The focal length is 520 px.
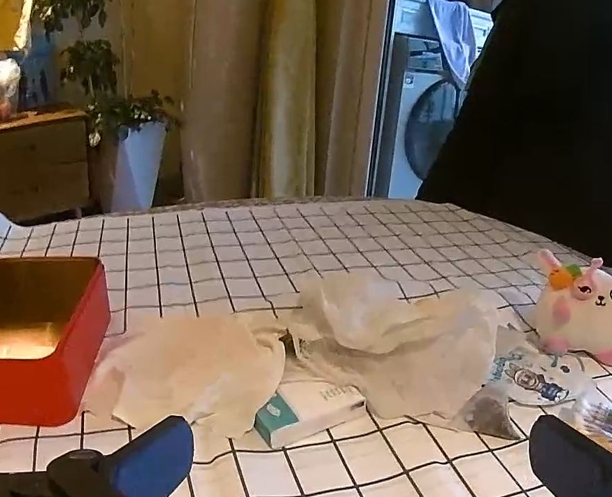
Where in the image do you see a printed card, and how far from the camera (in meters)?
[536,377], 0.444 meters

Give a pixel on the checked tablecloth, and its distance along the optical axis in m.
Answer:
[299,249], 0.695 m

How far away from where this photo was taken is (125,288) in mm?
577

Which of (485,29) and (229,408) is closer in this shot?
(229,408)

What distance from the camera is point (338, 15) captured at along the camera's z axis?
1733mm

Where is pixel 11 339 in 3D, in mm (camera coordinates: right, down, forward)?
(-317, 89, 490)

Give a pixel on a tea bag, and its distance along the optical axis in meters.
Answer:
[491, 413], 0.394 meters

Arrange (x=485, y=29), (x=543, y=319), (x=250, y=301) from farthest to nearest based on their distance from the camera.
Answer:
(x=485, y=29)
(x=250, y=301)
(x=543, y=319)

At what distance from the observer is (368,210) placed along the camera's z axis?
2.835 ft

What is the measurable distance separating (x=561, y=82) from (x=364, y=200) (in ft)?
1.432

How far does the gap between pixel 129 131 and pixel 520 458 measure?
1721 millimetres

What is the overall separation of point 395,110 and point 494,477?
5.923 ft

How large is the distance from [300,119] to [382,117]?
12.48 inches

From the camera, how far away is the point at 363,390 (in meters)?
0.403

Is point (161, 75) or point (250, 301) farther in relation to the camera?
point (161, 75)

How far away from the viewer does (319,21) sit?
5.842ft

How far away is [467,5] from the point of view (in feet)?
6.749

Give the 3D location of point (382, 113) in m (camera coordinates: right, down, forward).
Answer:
(0.280, -0.514, 1.926)

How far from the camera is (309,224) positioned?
79.0cm

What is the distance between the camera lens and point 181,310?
540 millimetres
